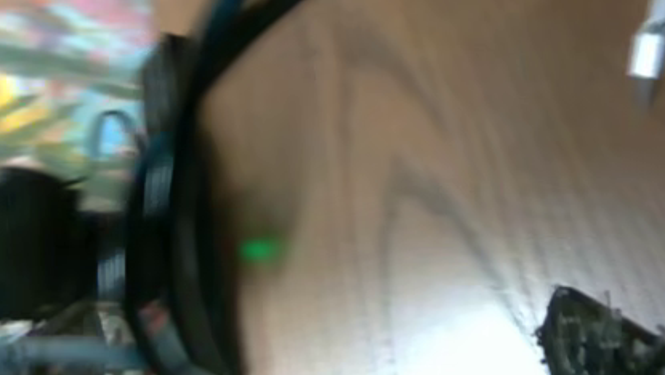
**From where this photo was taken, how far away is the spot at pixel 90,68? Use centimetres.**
100.3 centimetres

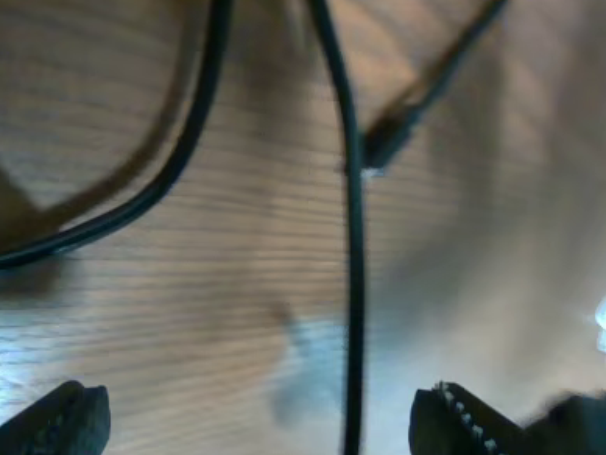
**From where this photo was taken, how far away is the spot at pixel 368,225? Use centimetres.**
17.6 centimetres

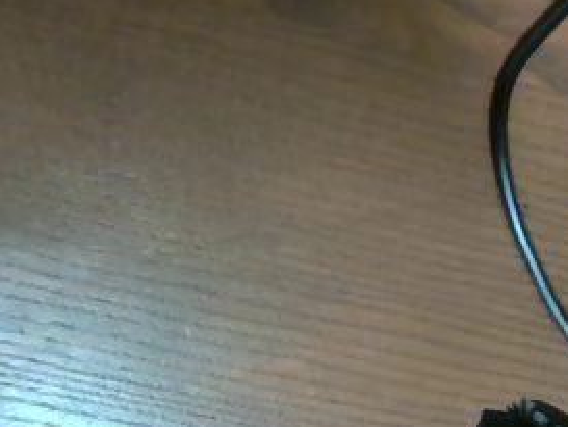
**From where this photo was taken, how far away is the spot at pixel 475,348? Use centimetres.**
22.2 centimetres

